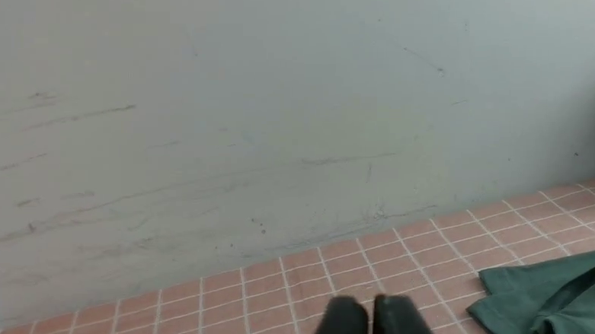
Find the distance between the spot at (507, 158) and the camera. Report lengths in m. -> ~0.832 meters
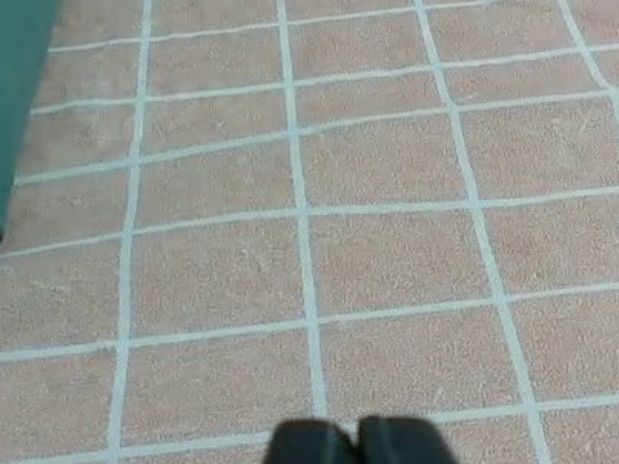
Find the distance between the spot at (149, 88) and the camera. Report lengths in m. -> ~0.457 meters
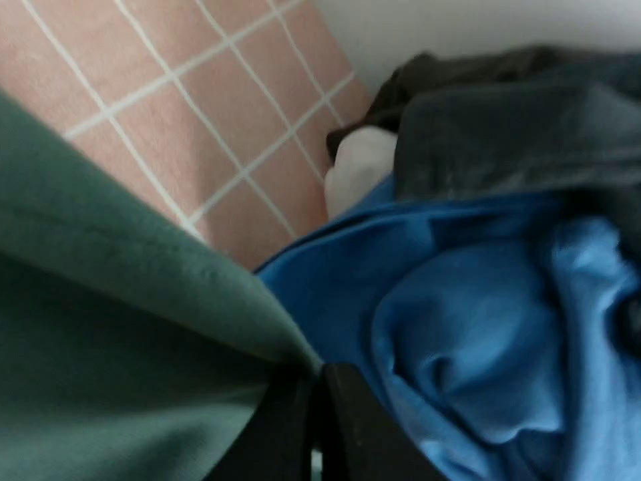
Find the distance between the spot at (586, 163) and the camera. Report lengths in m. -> ~0.181 meters
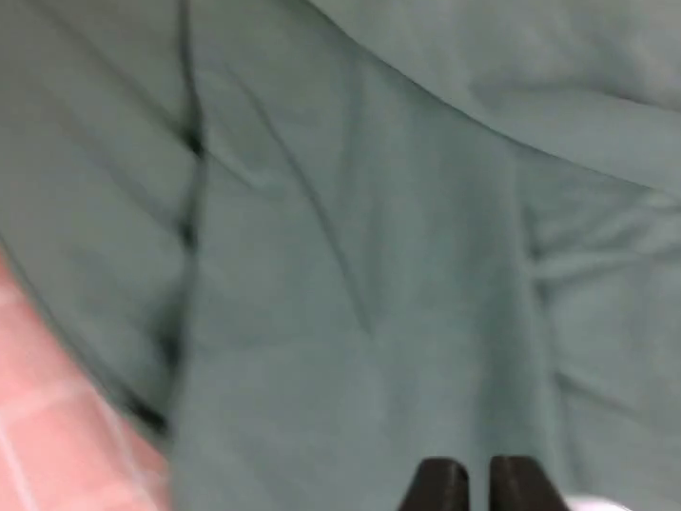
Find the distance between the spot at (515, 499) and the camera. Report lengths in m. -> ~0.097 meters
